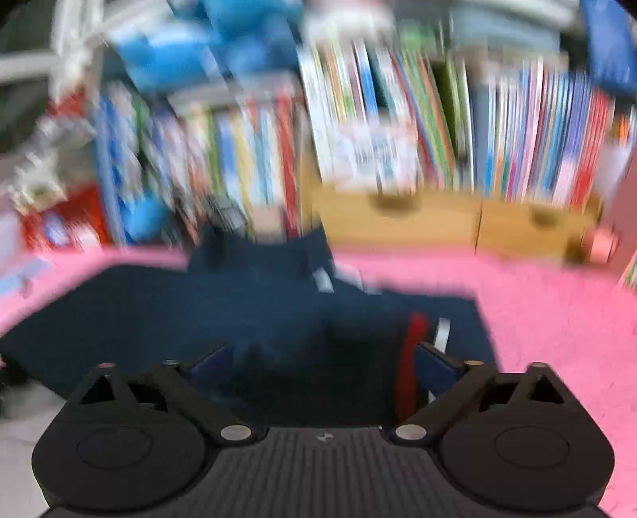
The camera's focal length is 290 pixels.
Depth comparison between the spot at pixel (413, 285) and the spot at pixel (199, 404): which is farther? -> The spot at pixel (413, 285)
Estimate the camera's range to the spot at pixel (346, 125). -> ~339mm
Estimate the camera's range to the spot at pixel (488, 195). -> ~352mm
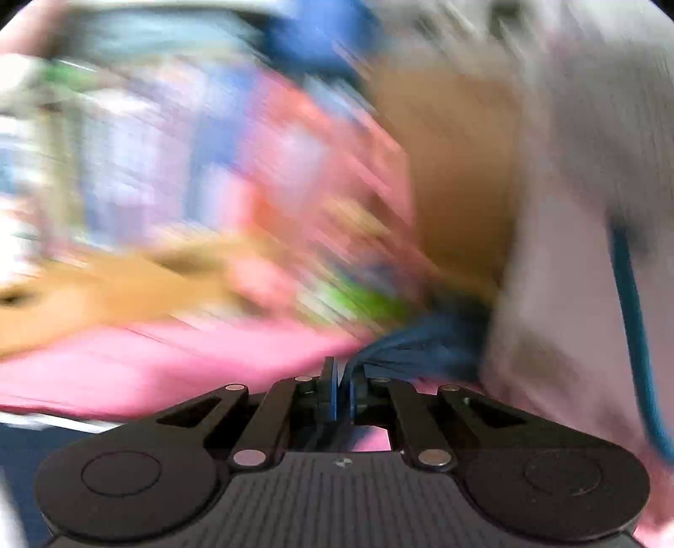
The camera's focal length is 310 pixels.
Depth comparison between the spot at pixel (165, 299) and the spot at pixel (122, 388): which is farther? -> The spot at pixel (165, 299)
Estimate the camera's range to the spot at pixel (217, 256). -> ~384mm
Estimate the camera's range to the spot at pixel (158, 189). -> ~318mm
